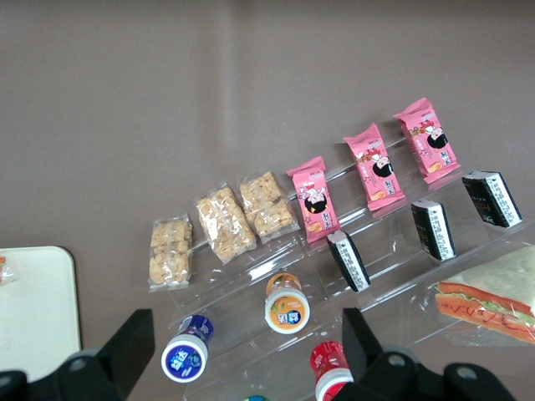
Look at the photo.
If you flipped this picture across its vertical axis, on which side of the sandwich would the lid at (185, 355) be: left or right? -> right
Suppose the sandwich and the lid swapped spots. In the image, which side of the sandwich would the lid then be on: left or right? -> right
